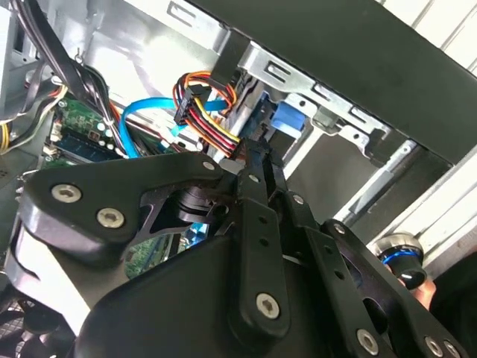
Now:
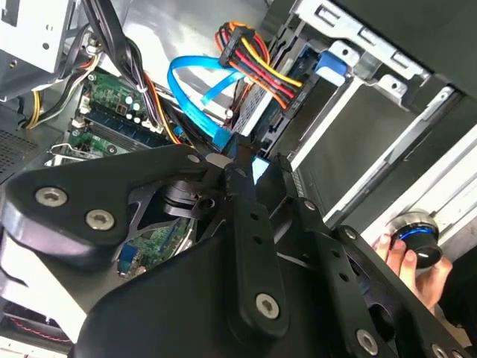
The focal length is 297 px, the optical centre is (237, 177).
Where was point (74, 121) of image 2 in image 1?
[45, 148]
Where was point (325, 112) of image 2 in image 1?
[286, 159]
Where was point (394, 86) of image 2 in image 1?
[356, 136]
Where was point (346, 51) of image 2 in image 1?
[303, 102]
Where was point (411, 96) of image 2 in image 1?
[374, 147]
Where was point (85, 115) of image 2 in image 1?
[55, 144]
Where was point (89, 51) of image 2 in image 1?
[54, 81]
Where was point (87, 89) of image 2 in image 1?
[57, 116]
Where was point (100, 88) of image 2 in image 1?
[71, 114]
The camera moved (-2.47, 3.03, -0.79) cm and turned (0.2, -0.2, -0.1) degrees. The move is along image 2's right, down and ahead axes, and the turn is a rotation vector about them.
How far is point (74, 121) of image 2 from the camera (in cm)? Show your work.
In image 1: (45, 148)
Lens distortion: small
Without the rotation = (45, 148) rotated by (-0.2, 0.2, 0.1) degrees = (47, 149)
Disparity in y = 149 - 121 = 28 px
Pixels from centre = 149 - 177 = -28 px
Depth = (focal length × move down - pixels from centre × move ahead) / disparity = (297 × 3.03 - (-28) × (-0.79)) / 28 = (899.91 - 22.12) / 28 = 877.79 / 28 = 31.3 cm
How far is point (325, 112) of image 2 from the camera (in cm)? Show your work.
In image 1: (286, 159)
Lens distortion: small
Without the rotation = (286, 159) rotated by (-0.2, 0.2, 0.1) degrees = (287, 160)
Disparity in y = 160 - 112 = 48 px
Pixels from centre = 160 - 177 = -17 px
Depth = (focal length × move down - pixels from centre × move ahead) / disparity = (297 × 3.03 - (-17) × (-0.79)) / 48 = (899.91 - 13.43) / 48 = 886.48 / 48 = 18.5 cm
